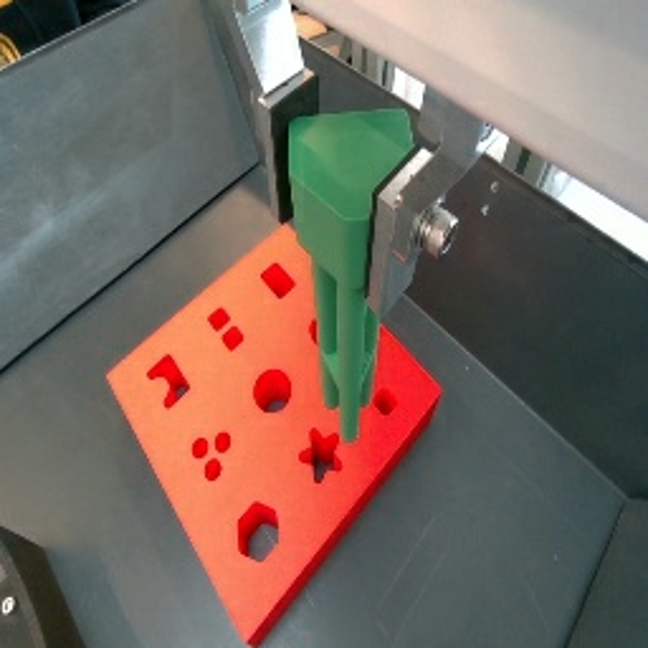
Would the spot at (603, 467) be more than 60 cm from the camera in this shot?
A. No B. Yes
A. No
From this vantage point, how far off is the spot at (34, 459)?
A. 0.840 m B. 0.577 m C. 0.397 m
C. 0.397 m
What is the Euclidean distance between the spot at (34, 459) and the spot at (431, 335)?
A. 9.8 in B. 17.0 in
B. 17.0 in
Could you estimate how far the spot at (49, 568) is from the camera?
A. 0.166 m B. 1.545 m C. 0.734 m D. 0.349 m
D. 0.349 m
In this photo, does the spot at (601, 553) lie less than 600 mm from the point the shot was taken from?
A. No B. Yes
B. Yes
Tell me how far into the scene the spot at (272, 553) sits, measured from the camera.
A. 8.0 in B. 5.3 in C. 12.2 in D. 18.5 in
C. 12.2 in
